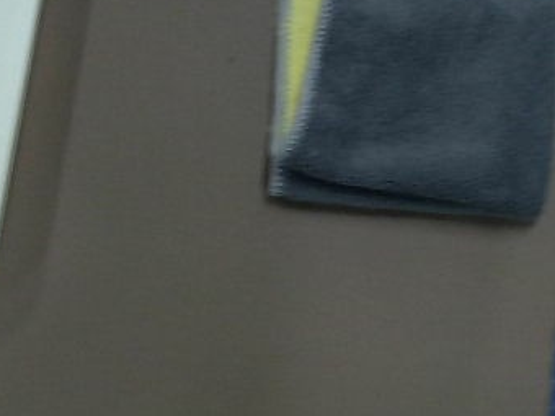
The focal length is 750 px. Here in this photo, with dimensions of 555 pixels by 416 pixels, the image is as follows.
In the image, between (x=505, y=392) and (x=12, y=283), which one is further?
(x=12, y=283)

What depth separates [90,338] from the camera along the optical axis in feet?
1.105

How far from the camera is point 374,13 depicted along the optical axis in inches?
13.04

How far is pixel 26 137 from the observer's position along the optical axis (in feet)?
1.153

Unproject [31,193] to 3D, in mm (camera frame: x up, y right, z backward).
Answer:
(7, -110, -348)

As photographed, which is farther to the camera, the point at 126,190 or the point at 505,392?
the point at 126,190

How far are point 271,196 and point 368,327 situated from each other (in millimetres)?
72

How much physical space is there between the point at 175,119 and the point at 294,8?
2.89 inches

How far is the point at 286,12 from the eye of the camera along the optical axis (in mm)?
342

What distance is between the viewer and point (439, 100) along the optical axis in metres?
0.325

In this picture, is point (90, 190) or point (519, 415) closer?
point (519, 415)

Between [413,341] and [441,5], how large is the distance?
0.149 m

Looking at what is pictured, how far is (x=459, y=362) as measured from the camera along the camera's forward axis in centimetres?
32.3

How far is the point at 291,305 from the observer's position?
332 millimetres

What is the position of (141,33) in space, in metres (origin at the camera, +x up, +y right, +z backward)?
(0.081, -0.063, -0.354)

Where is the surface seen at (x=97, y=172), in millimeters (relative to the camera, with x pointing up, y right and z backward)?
(16, -81, -347)

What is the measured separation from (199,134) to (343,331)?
0.110m

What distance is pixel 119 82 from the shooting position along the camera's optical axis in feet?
1.154

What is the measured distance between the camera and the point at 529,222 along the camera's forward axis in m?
0.329

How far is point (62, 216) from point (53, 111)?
0.049m

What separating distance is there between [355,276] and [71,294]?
0.413 ft
